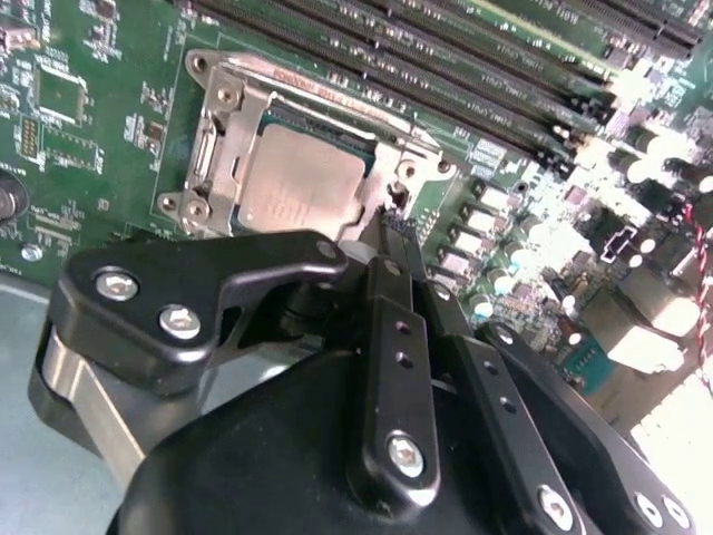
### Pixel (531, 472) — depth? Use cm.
6.9 cm.

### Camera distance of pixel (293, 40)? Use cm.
14.3 cm.

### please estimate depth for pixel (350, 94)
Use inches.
6.0 in.

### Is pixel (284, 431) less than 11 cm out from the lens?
Yes.

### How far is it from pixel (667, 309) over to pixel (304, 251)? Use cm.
14.5 cm.

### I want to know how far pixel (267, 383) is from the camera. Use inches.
2.9 in.

